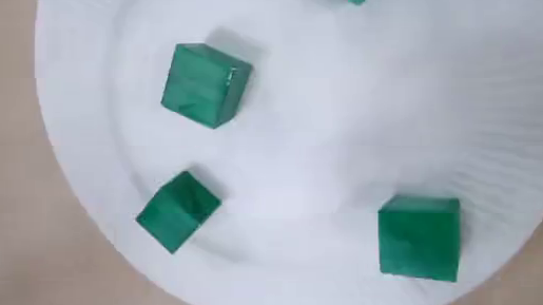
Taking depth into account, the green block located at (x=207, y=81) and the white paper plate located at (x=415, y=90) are six centimetres apart.
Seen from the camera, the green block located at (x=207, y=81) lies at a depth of eighteen centimetres.
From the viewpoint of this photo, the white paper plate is seventeen centimetres away.
